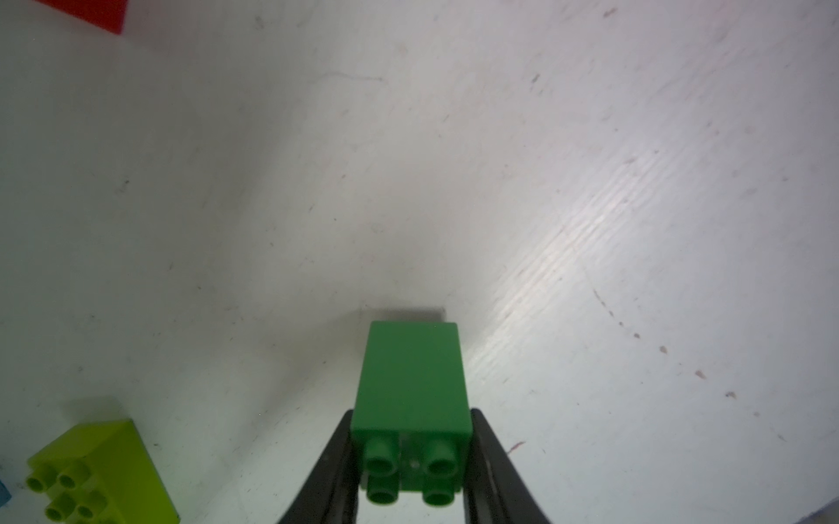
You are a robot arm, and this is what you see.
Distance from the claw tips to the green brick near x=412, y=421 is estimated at 0.9 inches.
